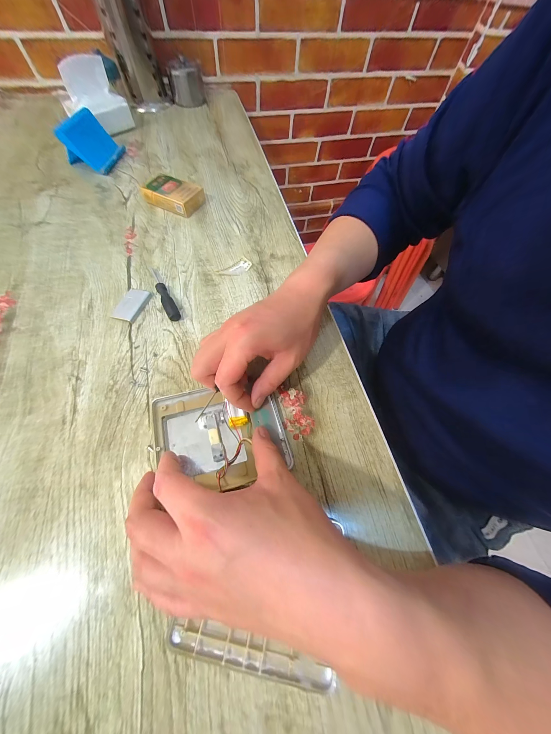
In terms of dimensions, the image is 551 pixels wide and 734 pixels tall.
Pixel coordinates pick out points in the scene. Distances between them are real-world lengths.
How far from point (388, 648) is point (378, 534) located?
0.339 feet

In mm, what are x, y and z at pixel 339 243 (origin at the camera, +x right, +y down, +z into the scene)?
(72, -140, 266)

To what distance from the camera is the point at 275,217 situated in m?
0.40

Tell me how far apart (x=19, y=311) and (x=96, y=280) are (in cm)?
9.5

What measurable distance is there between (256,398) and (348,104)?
1.07 metres

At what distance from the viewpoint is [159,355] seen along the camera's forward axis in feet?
0.93

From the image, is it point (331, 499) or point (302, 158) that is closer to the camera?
point (331, 499)

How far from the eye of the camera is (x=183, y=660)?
6.87 inches

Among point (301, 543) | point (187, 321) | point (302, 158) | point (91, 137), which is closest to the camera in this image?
point (301, 543)

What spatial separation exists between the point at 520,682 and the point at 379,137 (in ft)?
4.25

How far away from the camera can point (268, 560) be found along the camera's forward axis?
0.430ft

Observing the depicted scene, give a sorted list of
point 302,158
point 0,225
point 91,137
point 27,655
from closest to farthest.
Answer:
point 27,655 < point 0,225 < point 91,137 < point 302,158

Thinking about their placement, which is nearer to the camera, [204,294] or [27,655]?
[27,655]

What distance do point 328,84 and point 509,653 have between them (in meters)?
1.18

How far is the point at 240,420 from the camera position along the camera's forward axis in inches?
9.53

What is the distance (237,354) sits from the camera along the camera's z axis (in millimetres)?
198

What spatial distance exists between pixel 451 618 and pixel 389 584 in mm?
40

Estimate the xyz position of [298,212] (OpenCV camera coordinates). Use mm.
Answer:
(107, -701, 1065)

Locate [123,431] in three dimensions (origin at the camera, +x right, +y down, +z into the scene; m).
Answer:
(-0.157, 0.067, 0.243)

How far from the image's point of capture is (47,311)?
300 mm

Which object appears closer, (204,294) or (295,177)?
(204,294)

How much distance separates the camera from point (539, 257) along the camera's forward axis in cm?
17.0

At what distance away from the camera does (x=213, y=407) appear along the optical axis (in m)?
0.26
